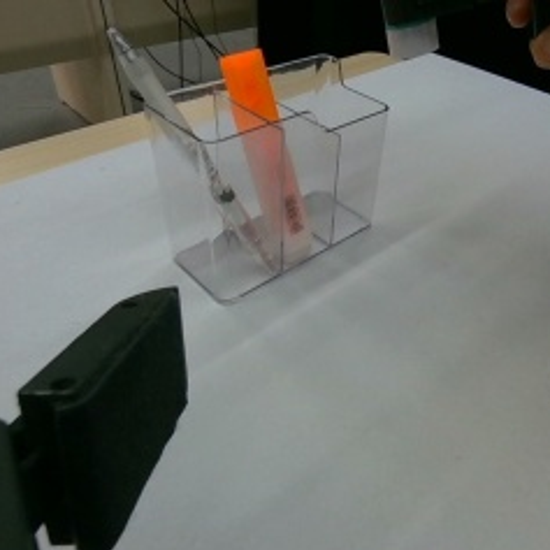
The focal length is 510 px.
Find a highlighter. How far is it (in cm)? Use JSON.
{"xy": [242, 63], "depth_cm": 26.5}
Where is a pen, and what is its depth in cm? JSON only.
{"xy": [133, 63], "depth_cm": 23.6}
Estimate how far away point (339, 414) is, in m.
0.24
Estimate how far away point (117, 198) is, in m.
0.36
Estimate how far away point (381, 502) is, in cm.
20.6
